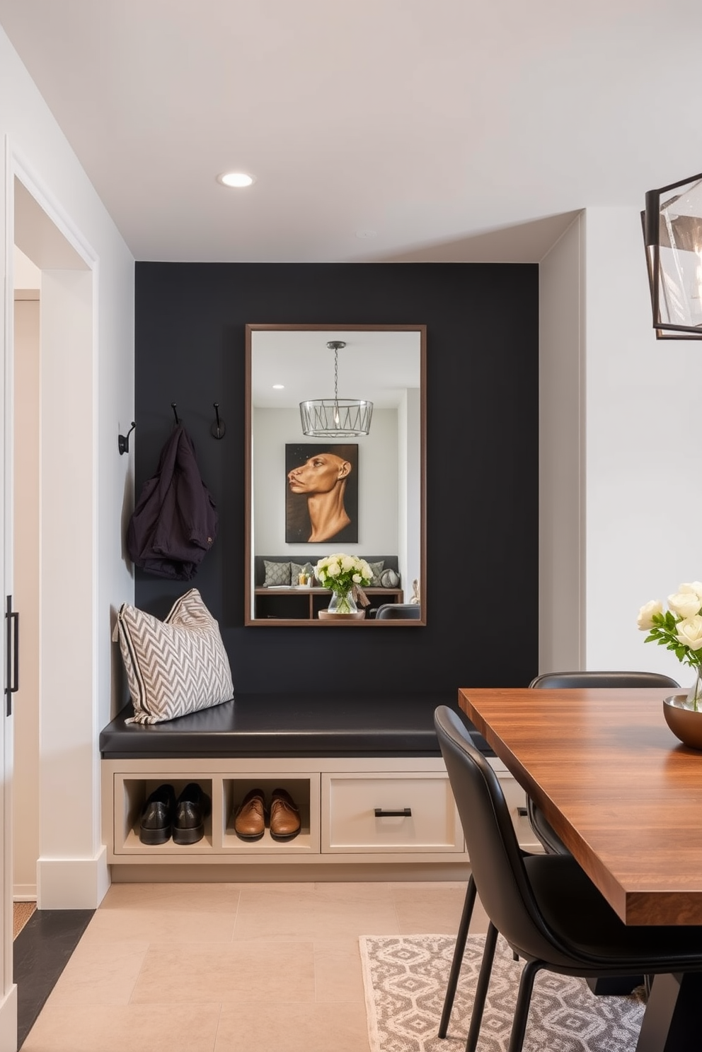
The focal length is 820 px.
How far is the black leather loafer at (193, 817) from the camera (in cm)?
309.0
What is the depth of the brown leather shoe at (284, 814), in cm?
313.9
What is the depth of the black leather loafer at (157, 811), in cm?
308.4
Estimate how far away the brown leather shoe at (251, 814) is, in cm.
311.9
